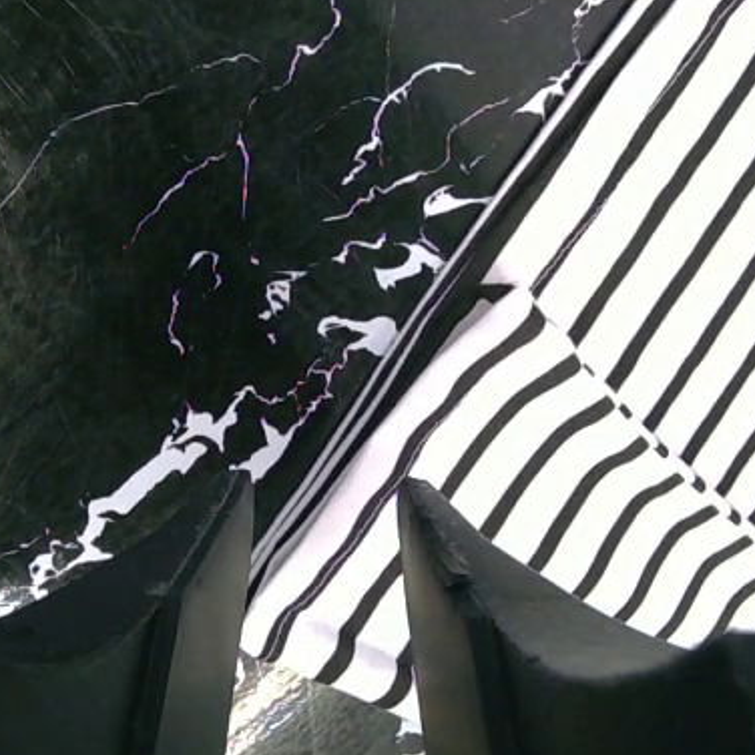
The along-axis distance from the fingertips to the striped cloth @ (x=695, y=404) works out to 6 cm.
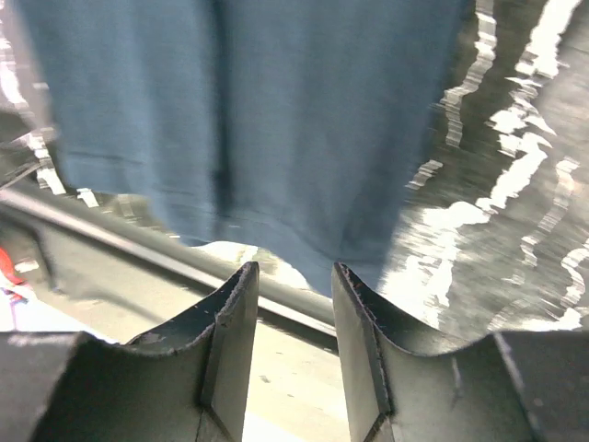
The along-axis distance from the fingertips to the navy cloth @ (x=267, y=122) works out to 7 cm.
